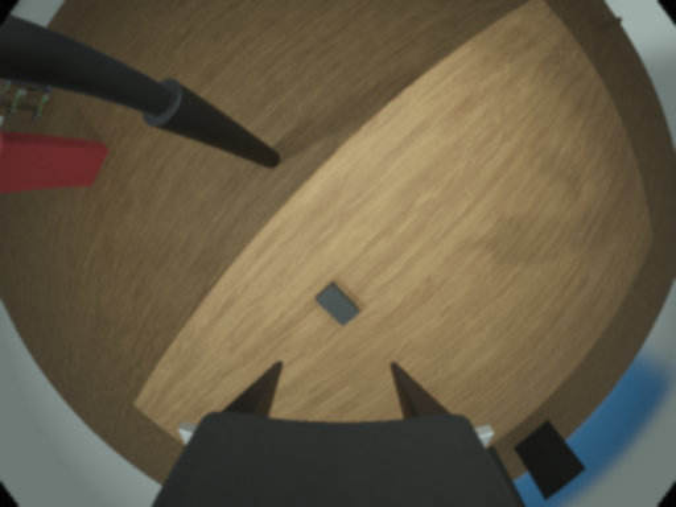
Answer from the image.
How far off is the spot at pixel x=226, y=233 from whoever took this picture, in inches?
45.9
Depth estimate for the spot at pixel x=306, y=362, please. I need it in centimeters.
42.3
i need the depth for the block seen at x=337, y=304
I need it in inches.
14.9
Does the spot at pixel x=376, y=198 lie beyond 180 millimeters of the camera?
Yep.
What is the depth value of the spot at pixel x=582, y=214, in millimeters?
368
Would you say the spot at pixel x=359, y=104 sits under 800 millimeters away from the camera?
Nope.
